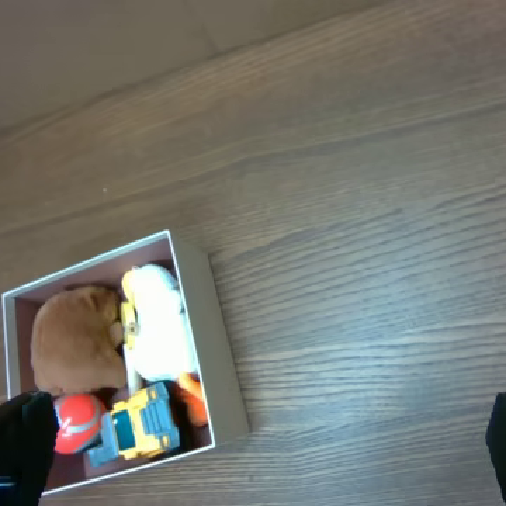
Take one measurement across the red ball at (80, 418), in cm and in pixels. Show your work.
Actual size ≈ 5.2 cm
Endpoints: (80, 394), (80, 451)
Size in the image = 451 − 394 = 57 px
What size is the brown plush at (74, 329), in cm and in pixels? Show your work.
Actual size ≈ 9.8 cm
Endpoints: (71, 290), (81, 390)
Size in the image = √((81 − 71)² + (390 − 290)²) = 100 px
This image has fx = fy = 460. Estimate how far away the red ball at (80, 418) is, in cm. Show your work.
Depth = focal length × actual size / size in the image = 460 × 5.2 / 57 = 42.0 cm
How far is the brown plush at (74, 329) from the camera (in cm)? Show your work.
Depth = focal length × actual size / size in the image = 460 × 9.8 / 100 = 45.1 cm
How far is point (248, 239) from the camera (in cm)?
49.3
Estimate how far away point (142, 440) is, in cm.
38.3
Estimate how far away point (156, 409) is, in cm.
38.8
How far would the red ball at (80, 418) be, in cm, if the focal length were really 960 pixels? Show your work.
Depth = focal length × actual size / size in the image = 960 × 5.2 / 57 = 87.6 cm
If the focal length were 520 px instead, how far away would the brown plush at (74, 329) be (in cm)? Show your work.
Depth = focal length × actual size / size in the image = 520 × 9.8 / 100 = 51.0 cm
